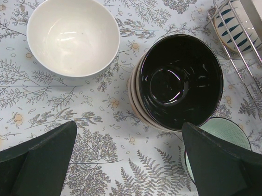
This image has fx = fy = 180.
Query: Along the approach direction, how far must the gripper still advance to reach the mint bowl at pixel x=227, y=133, in centimeters? Leave out the unit.
Result: 6.8
Query: Under 47 cm from my fingertips to the white bowl at pixel x=72, y=34?
Result: Yes.
Query: How far sideways must you move the gripper to be aligned with the mint bowl at pixel x=227, y=133, in centimeters?
Result: right: 15.5
